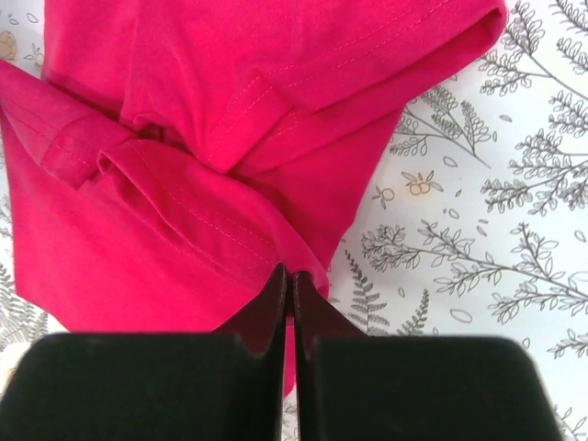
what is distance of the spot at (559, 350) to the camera about 0.163 metres
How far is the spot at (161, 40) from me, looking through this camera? about 0.175 metres
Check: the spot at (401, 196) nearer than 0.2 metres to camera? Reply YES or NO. YES
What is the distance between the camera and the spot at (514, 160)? about 0.151 metres
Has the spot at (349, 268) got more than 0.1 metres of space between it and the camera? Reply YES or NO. YES
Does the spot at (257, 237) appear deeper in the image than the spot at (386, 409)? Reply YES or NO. YES
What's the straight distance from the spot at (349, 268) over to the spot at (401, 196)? about 0.046 metres
